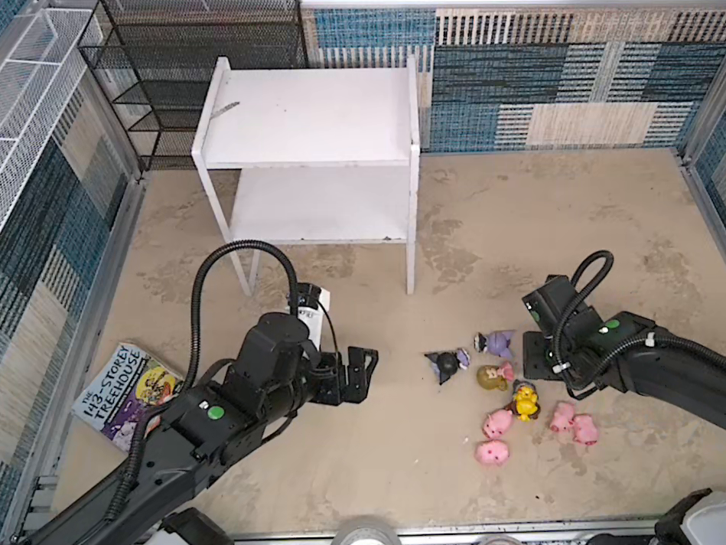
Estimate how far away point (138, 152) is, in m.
1.237
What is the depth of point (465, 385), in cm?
91.0
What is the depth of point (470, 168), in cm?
123.2
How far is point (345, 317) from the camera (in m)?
1.043
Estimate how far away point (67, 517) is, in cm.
47.0
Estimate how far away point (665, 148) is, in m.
1.263
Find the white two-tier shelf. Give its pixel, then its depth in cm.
(350, 160), 76.5 cm
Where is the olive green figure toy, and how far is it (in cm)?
(489, 376), 89.4 cm
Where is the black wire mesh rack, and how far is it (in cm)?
(154, 66), 109.7 cm
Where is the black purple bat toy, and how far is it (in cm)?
(445, 363), 91.7 cm
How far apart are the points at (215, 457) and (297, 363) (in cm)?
12.5
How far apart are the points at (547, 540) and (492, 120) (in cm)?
76.7
